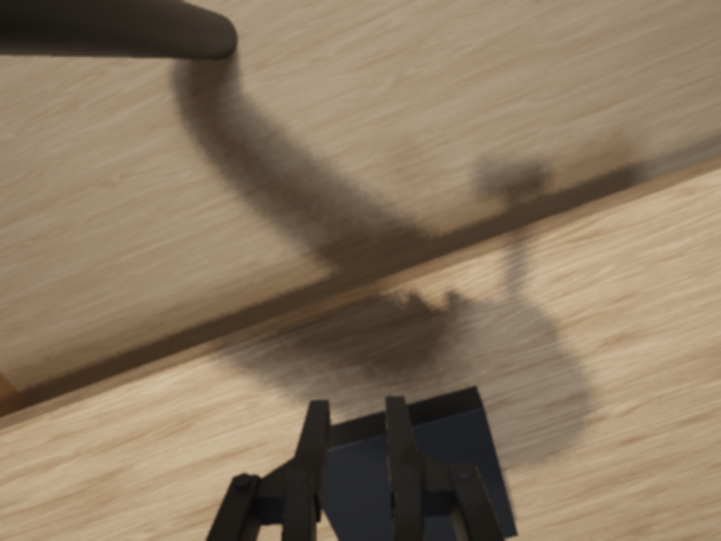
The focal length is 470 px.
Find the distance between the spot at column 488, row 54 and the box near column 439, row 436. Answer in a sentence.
I'd say 903 mm.
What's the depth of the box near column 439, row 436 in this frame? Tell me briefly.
Looks like 415 mm.
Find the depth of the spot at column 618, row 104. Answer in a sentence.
It's about 1069 mm away.
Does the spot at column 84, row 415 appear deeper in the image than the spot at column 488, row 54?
No
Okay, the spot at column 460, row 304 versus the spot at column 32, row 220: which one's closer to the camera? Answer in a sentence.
The spot at column 460, row 304 is in front.
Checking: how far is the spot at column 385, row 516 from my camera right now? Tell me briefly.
454 mm, roughly.
